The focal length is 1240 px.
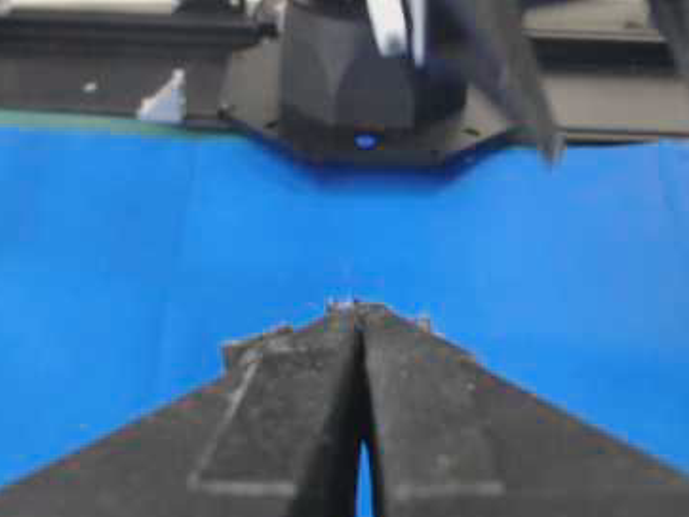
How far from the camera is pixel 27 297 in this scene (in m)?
0.65

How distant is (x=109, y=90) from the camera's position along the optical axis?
2.853ft

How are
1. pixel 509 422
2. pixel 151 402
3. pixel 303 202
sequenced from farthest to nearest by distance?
pixel 303 202, pixel 151 402, pixel 509 422

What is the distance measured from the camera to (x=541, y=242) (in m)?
0.72

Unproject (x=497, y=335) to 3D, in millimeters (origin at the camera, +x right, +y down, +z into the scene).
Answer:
(80, 40, 640)

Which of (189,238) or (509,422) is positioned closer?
(509,422)

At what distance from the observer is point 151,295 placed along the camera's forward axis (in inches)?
25.93

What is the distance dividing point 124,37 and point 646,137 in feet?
1.29

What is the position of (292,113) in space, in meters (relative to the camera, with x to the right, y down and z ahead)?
(-0.034, -0.095, 0.812)

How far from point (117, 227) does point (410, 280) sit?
17.3cm

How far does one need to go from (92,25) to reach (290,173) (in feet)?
0.84

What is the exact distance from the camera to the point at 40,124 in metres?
0.82

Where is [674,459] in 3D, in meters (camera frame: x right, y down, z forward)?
(0.152, 0.093, 0.564)

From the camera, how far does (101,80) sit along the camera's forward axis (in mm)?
884

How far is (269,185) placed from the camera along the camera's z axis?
0.76m

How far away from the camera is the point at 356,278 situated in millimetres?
680

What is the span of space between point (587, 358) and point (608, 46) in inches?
15.37

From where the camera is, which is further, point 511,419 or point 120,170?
point 120,170

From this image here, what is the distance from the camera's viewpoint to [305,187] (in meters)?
0.76

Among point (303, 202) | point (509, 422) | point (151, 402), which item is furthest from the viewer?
point (303, 202)

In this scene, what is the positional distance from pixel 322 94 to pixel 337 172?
5.2cm

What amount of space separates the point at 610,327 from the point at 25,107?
0.42 metres
